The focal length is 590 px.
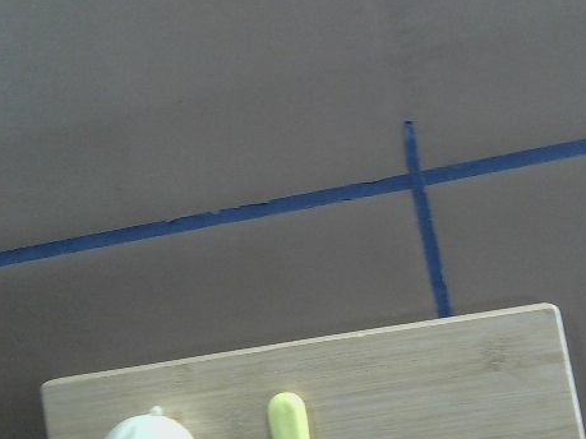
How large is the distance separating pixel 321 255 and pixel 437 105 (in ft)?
0.409

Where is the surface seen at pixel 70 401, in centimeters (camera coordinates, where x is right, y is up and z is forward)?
(-14.2, -11.7, 38.5)

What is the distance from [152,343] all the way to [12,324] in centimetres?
10.3

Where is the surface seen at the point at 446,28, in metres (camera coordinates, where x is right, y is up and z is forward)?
(0.101, 0.125, 0.391)

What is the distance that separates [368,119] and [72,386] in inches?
10.16

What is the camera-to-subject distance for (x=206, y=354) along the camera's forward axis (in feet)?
1.312

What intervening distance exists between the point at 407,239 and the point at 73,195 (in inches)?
9.20

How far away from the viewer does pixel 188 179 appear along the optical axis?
1.358 ft

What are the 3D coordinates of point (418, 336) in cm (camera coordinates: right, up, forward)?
(7.7, -7.2, 35.6)

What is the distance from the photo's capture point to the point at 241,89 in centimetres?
41.3

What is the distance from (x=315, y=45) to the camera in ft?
1.330

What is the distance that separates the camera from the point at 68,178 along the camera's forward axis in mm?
430

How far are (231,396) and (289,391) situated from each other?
36 millimetres

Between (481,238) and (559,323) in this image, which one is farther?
(481,238)

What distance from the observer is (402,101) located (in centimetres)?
39.1

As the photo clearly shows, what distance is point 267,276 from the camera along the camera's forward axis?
15.65 inches

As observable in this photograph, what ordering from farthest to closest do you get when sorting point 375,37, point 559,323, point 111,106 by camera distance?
point 111,106 → point 375,37 → point 559,323

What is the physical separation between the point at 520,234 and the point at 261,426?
0.204 meters

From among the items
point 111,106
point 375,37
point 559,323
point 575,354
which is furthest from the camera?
point 111,106

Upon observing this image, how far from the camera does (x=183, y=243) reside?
41.0 cm

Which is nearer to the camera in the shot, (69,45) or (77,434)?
(77,434)

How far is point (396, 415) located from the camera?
0.354 meters
